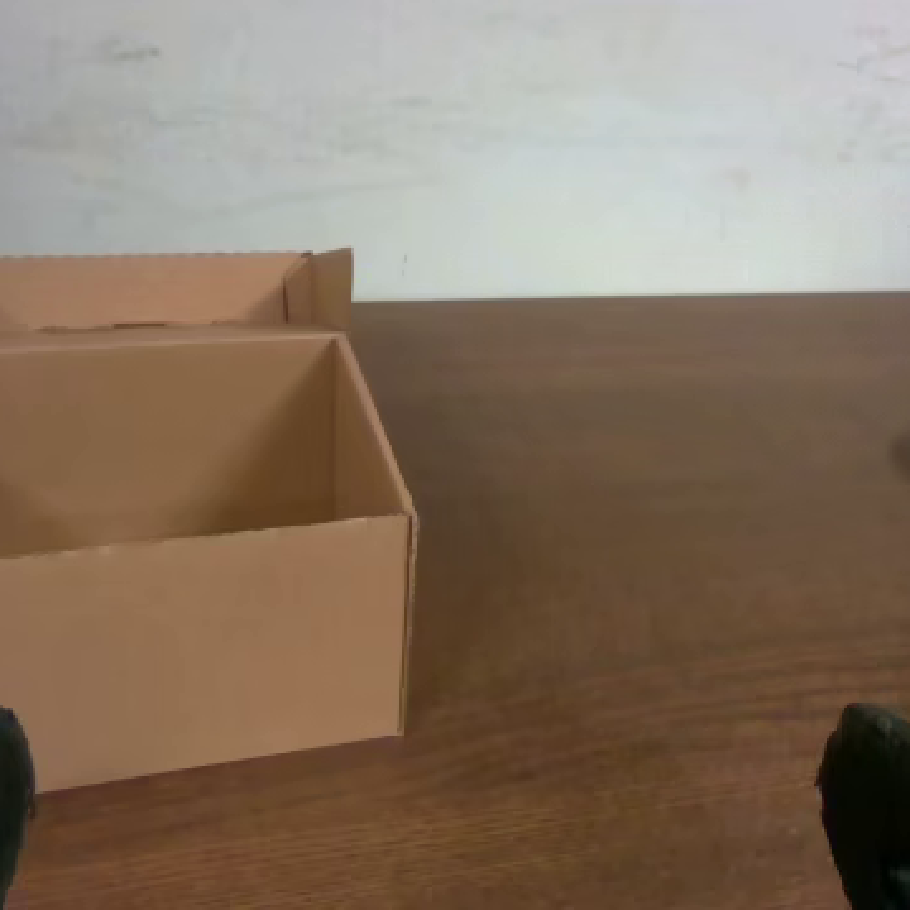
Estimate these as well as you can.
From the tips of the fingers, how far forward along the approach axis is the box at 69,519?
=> 24.4 cm
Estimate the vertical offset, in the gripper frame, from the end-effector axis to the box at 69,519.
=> 11.3 cm down
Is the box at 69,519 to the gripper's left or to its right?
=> left
